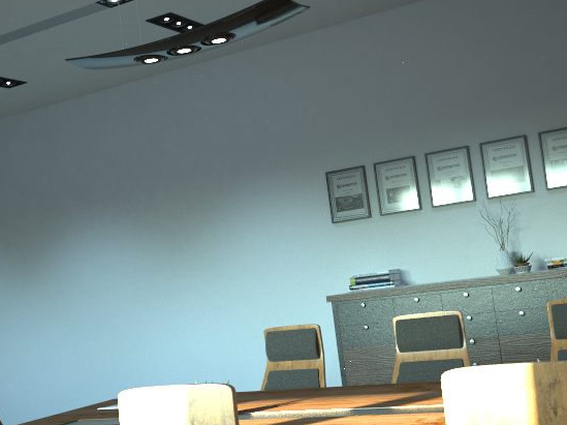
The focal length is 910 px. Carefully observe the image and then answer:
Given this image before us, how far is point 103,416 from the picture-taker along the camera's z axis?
15.5 ft

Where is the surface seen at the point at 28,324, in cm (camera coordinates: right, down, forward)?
(-295, 129, 1032)

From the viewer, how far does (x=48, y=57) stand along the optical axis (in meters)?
8.32

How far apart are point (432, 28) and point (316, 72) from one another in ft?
3.73

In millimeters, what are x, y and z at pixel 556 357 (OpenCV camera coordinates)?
(1412, 757, 4922)

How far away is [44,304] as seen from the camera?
10.2m

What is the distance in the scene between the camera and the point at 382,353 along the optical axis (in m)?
7.67

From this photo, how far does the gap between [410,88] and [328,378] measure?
9.11ft

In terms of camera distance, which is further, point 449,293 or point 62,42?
point 62,42

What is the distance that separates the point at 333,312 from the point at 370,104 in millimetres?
1986

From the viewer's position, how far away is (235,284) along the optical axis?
29.9ft

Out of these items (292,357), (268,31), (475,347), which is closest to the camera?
(292,357)

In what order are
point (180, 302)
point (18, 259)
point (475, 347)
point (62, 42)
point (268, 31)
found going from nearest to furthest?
point (475, 347) → point (62, 42) → point (268, 31) → point (180, 302) → point (18, 259)

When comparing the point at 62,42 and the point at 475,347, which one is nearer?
the point at 475,347

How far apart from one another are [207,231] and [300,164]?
3.97ft

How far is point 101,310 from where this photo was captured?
9.85 metres

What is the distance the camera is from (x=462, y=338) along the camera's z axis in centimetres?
509

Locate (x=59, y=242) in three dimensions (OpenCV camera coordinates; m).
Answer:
(-2.52, 0.33, 10.12)

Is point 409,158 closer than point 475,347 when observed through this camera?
No

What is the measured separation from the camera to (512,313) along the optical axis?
7228 mm

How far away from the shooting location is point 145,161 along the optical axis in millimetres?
9624

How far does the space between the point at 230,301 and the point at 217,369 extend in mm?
717

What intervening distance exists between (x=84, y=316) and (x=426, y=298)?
13.7 ft
